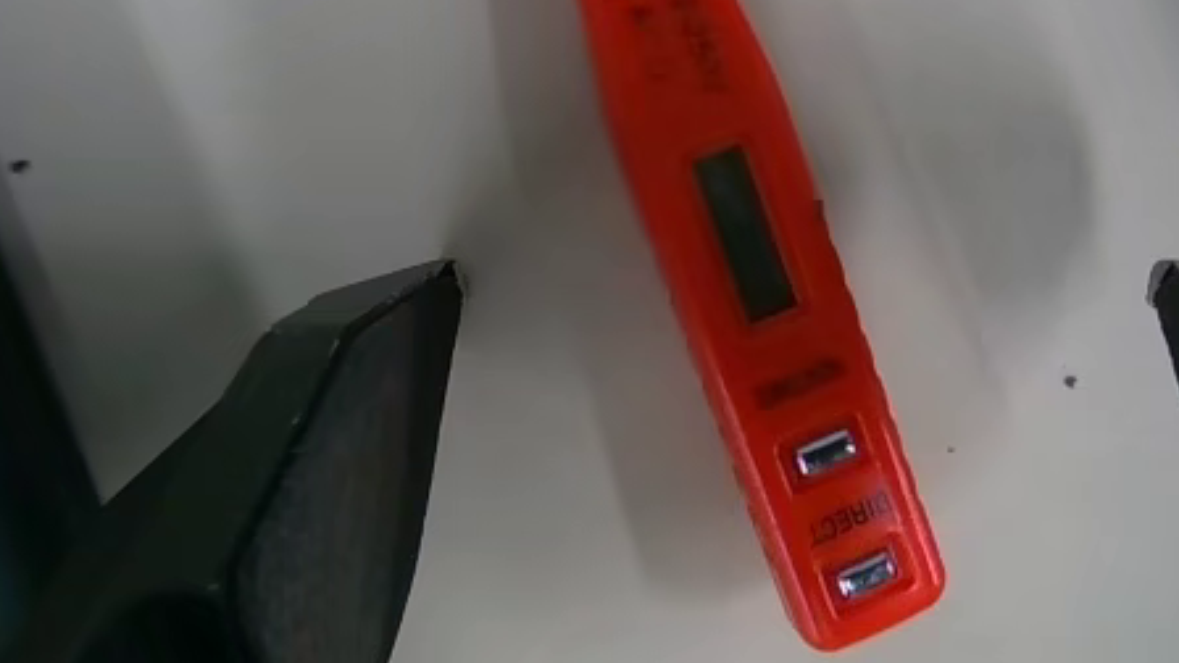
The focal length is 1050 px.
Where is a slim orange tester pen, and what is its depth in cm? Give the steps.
Position in the image: (725, 209)
Edges: (618, 153), (782, 94)
Span in the image = sqrt((782 - 618)^2 + (153 - 94)^2) = 174 px
Actual span ≈ 1.6 cm
Depth = focal length * actual span / span in the image = 1050 * 1.6 / 174 = 9.7 cm
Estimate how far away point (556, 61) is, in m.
0.102
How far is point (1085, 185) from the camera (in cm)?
12.1
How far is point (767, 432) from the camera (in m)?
0.100
